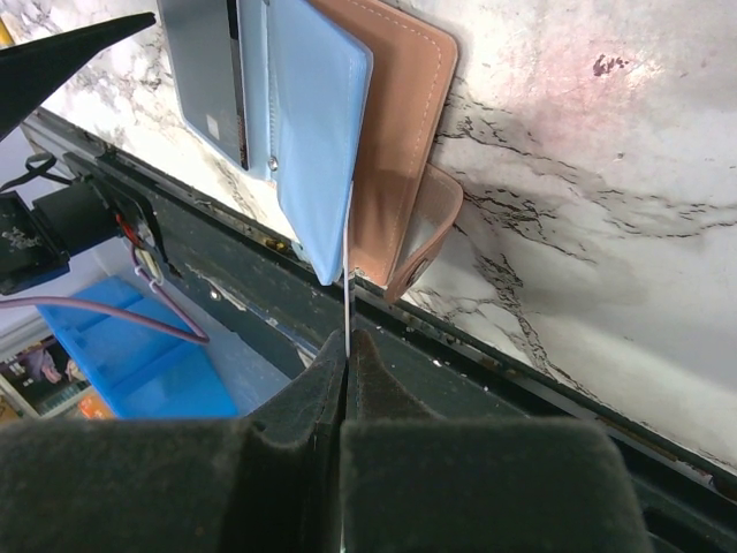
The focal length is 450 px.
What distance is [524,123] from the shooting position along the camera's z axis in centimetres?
12.1

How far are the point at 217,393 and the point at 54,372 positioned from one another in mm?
2108

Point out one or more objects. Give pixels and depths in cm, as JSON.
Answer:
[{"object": "thin light blue sheet", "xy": [317, 127], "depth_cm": 15.0}, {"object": "card holder", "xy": [404, 127], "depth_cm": 14.2}]

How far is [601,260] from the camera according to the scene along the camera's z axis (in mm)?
126

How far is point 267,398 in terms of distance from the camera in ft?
1.501

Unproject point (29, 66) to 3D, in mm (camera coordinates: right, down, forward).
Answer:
(-117, -73, 153)

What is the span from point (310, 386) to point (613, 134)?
0.091m

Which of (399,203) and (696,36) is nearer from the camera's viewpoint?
(696,36)

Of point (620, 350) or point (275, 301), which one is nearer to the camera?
point (620, 350)

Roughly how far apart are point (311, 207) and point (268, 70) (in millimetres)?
57

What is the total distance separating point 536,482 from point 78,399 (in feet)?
9.237

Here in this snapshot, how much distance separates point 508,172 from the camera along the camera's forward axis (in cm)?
13.2

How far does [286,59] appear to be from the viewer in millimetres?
160

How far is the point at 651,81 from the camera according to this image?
0.315 feet

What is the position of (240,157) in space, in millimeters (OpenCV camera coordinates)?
(-62, -57, 213)

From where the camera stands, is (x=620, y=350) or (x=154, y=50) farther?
(x=154, y=50)

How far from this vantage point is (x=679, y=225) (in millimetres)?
107

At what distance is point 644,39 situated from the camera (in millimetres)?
93
